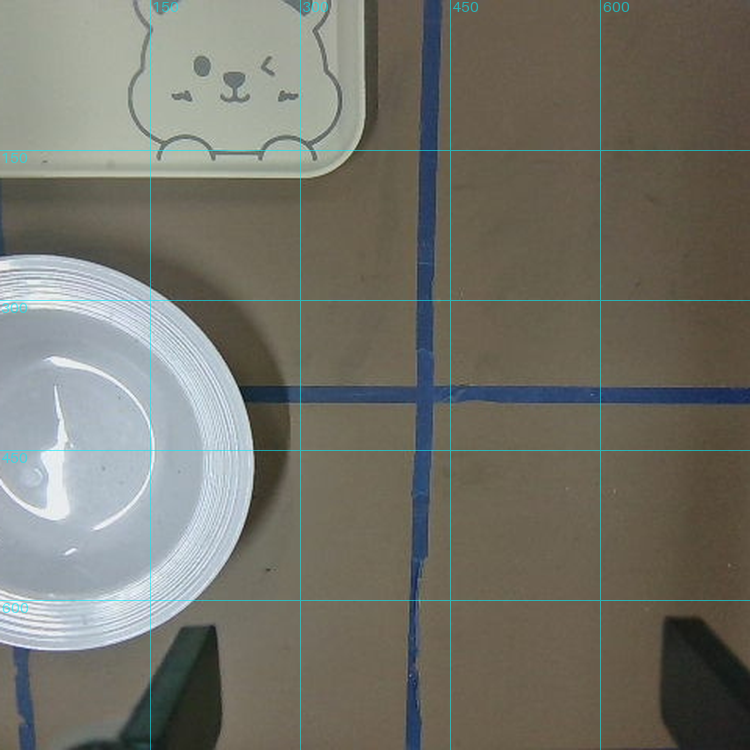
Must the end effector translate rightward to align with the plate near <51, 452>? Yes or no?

no

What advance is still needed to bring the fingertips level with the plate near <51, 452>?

about 0.261 m

